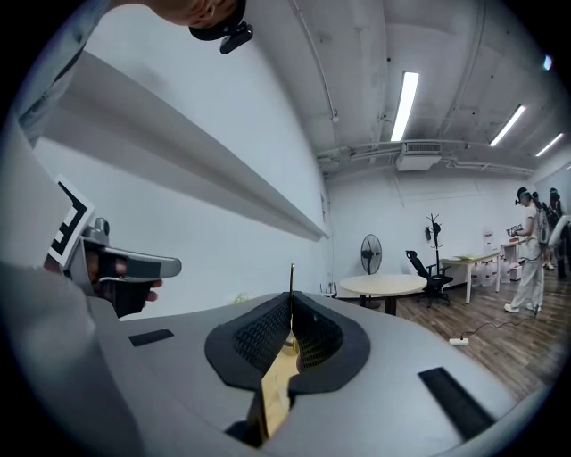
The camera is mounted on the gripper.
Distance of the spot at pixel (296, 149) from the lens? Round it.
4 ft
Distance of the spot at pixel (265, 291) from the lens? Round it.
3 ft
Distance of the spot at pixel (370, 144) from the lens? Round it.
7 ft
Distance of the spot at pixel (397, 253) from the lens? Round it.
8 ft
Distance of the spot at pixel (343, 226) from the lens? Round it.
10 ft
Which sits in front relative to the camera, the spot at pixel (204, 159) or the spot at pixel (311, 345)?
the spot at pixel (311, 345)
